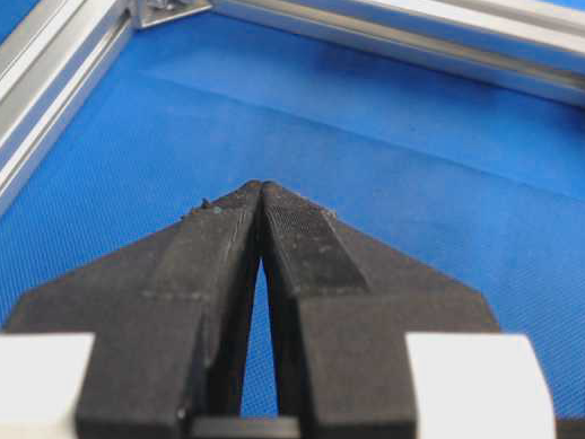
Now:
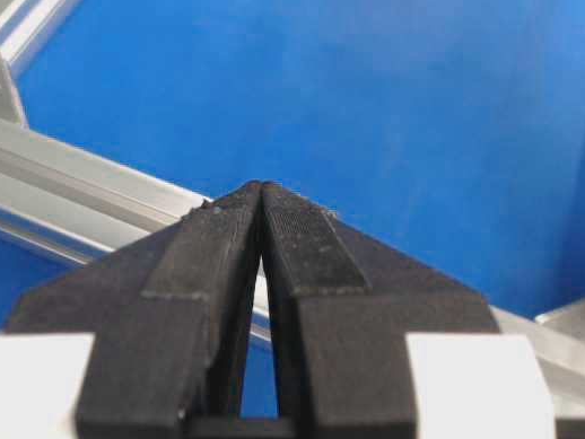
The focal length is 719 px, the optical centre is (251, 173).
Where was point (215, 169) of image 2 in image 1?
out of view
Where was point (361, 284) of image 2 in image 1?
on the gripper
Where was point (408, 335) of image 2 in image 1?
on the gripper
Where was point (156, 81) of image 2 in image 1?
out of view
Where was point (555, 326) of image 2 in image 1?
out of view
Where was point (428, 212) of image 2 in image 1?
out of view
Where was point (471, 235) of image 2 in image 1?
out of view
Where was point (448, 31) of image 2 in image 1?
hidden
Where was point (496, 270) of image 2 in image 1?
out of view
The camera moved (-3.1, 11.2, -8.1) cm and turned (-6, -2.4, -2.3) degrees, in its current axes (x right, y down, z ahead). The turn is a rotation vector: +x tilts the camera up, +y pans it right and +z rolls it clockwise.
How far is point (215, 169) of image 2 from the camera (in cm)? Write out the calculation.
Same point in image 1: out of view, so can't triangulate
Depth by eye ≈ 25.8 cm
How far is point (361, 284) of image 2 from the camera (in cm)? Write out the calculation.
Same point in image 1: it moves with the camera, so can't triangulate
Depth by eye ≈ 8.1 cm
